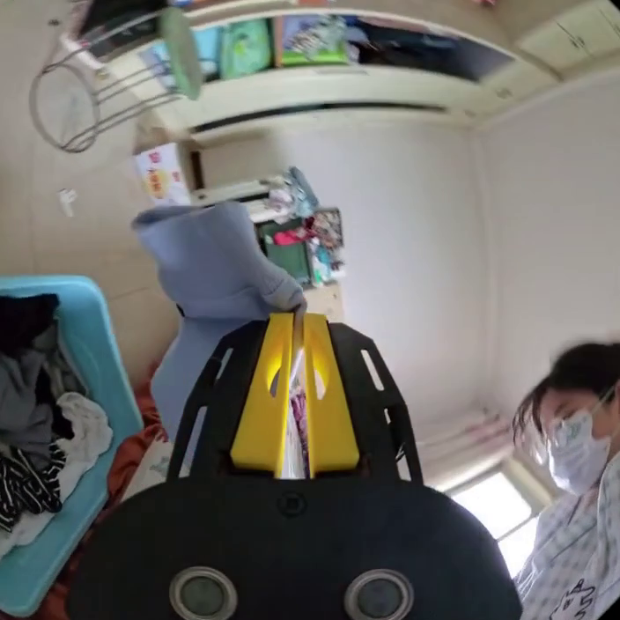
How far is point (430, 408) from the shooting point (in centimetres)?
245.8

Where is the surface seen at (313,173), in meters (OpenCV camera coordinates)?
(0.031, -1.090, 1.798)

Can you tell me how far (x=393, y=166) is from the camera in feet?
6.004

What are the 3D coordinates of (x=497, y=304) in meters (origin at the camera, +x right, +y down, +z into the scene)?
(1.938, -0.057, 2.139)

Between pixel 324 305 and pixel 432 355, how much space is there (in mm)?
1255

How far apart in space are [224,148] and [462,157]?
7.170 feet

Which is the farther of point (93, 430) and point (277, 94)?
point (277, 94)

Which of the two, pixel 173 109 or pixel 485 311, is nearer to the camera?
pixel 173 109

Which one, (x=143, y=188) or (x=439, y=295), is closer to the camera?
(x=143, y=188)

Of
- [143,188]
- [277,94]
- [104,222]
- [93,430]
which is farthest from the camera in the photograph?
[277,94]

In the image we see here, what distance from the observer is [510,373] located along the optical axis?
2055 millimetres

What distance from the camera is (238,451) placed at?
0.061 meters

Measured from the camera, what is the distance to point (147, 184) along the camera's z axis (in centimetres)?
102.7

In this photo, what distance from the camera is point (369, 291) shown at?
6.766 feet

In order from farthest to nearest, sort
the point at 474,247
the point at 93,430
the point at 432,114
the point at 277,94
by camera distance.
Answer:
the point at 474,247 → the point at 432,114 → the point at 277,94 → the point at 93,430

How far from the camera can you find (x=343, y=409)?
75mm

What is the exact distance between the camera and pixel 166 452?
0.413 m

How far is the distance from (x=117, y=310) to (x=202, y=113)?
1.425 meters

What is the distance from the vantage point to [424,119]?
166.3 cm

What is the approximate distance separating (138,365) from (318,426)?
102.9 cm

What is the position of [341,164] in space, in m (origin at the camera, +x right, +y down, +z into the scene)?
(0.262, -1.179, 1.798)

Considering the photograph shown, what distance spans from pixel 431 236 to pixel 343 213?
822 mm

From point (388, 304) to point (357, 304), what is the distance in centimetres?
29.3
